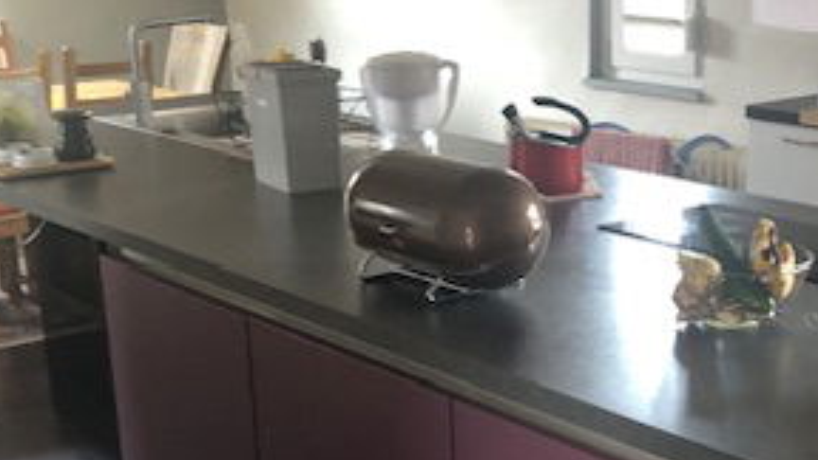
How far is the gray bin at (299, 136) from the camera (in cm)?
333.3
